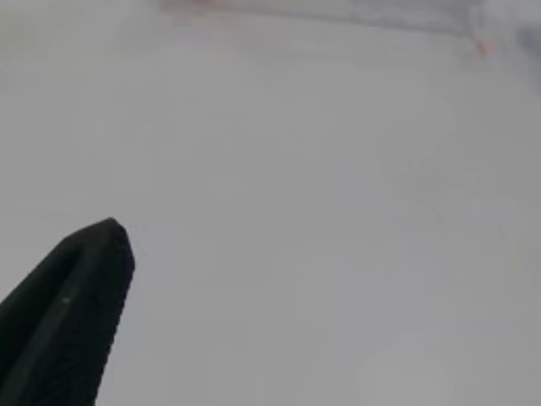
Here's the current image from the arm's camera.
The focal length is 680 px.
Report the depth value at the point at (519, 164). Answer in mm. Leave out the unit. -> 382
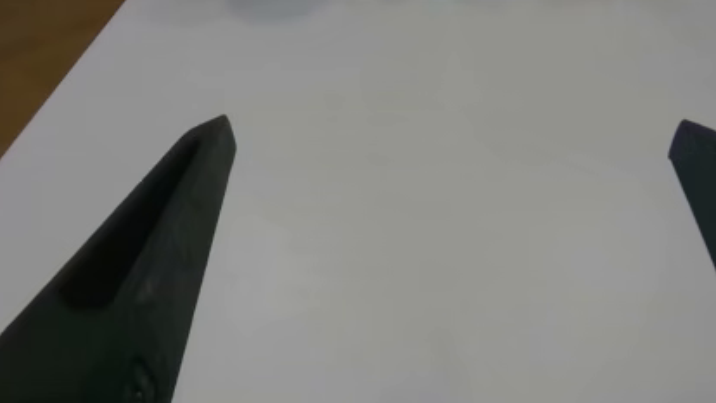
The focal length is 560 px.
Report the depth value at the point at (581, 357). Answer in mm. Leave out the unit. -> 237
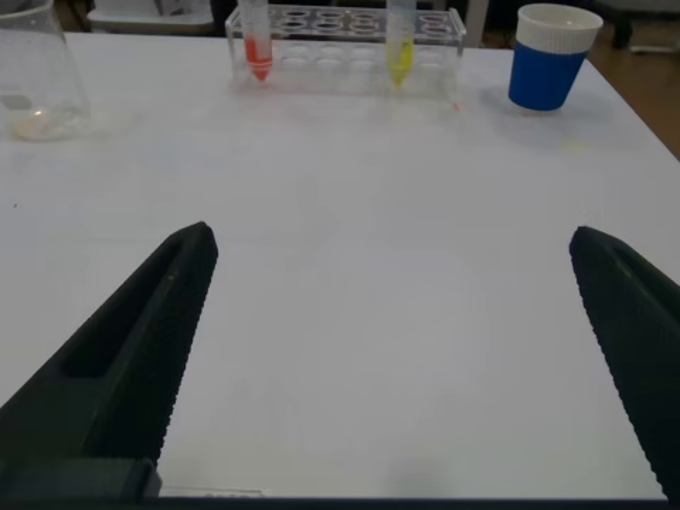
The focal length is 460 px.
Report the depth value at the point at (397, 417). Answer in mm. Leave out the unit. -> 234
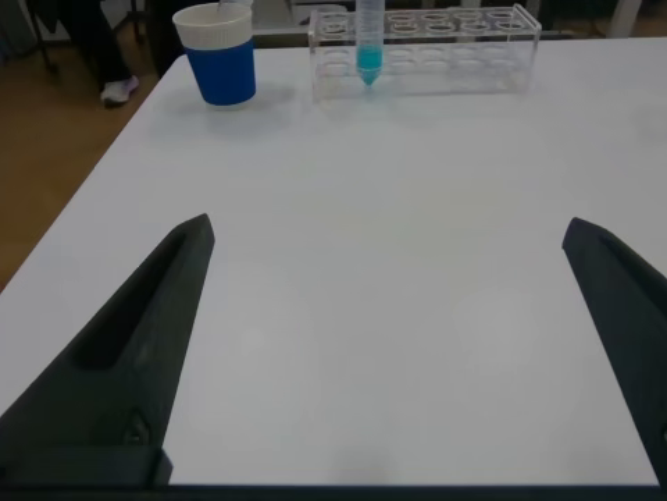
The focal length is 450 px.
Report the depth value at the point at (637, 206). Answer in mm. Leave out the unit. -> 343
